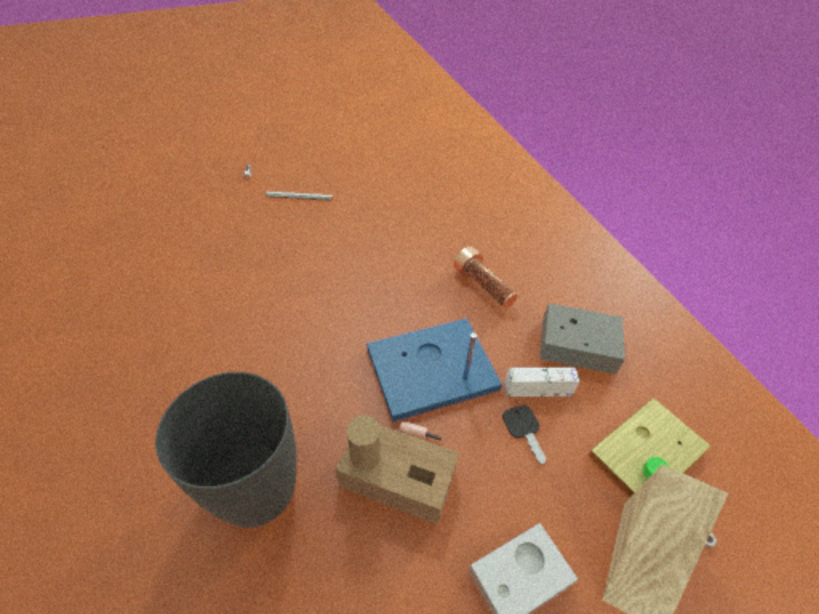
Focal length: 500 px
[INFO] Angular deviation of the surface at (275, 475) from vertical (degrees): 2 deg
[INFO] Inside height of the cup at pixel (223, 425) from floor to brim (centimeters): 9.7cm
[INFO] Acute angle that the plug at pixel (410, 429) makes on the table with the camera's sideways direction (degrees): 18 deg
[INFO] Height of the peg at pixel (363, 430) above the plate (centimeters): 4.2cm
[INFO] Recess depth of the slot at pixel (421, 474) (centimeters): 1.6cm
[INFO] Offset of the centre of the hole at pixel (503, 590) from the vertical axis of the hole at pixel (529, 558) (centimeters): 3.0cm
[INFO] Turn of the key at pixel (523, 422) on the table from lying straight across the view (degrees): 72 deg
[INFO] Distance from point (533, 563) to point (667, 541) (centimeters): 9.2cm
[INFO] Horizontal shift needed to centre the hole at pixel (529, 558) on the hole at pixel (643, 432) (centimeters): 15.3cm
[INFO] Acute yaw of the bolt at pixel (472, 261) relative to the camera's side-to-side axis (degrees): 56 deg
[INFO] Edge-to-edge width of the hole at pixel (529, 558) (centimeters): 2.1cm
